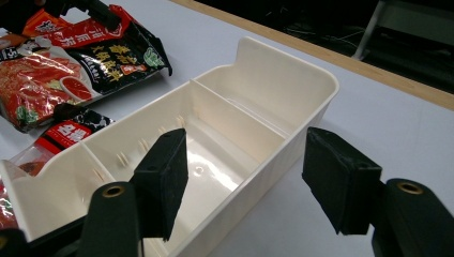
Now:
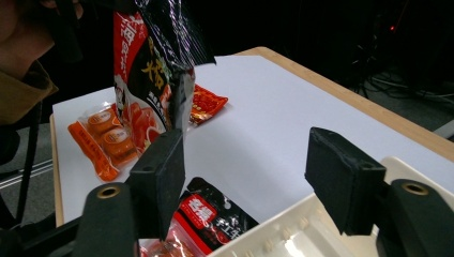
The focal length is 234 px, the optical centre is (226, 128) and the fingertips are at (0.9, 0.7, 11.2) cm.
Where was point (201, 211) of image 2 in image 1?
[74, 133]
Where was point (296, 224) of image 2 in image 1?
[172, 123]
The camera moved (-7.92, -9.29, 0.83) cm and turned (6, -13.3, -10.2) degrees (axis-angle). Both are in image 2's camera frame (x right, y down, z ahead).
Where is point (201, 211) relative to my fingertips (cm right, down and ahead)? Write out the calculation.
Same point in image 1: (74, 133)
Lens distortion: small
With the camera's turn undone = (74, 133) rotated by (-6, 13.3, 10.2) degrees = (141, 136)
Parallax in y = 136 - 211 = -75 px
Pixels from centre = 136 - 128 = 8 px
Depth = (focal length · move down - pixels from centre · move ahead) / parallax = (234 · (-9.29) - 8 · 0.83) / (-75) = (-2173.86 - 6.64) / (-75) = -2180.5 / (-75) = 29.1 cm
Right of the camera = (x - centre x) · depth / focal length = (201 - 226) · 29.1 / 234 = -3.1 cm
Down from the camera = (y - centre y) · depth / focal length = (211 - 128) · 29.1 / 234 = 10.3 cm
From the fingertips = (right, down, depth) - fingertips = (-3.1, 10.3, 29.1) - (0.9, 0.7, 11.2) = (-4.0, 9.6, 17.9) cm
Is that point where the fingertips would close? no
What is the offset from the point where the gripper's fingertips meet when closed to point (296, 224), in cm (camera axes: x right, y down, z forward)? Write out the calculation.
Same point in image 1: (172, 123)
Lens distortion: small
With the camera's turn undone = (172, 123) rotated by (-6, 13.3, 10.2) degrees = (227, 143)
Parallax in y = 143 - 224 = -81 px
Pixels from centre = 143 - 128 = 15 px
Depth = (focal length · move down - pixels from centre · move ahead) / parallax = (234 · (-9.29) - 15 · 0.83) / (-81) = (-2173.86 - 12.45) / (-81) = -2186.31 / (-81) = 27.0 cm
Right of the camera = (x - centre x) · depth / focal length = (296 - 226) · 27.0 / 234 = 8.1 cm
Down from the camera = (y - centre y) · depth / focal length = (224 - 128) · 27.0 / 234 = 11.1 cm
From the fingertips = (right, down, depth) - fingertips = (8.1, 11.1, 27.0) - (0.9, 0.7, 11.2) = (7.2, 10.4, 15.8) cm
Is that point where the fingertips would close? no
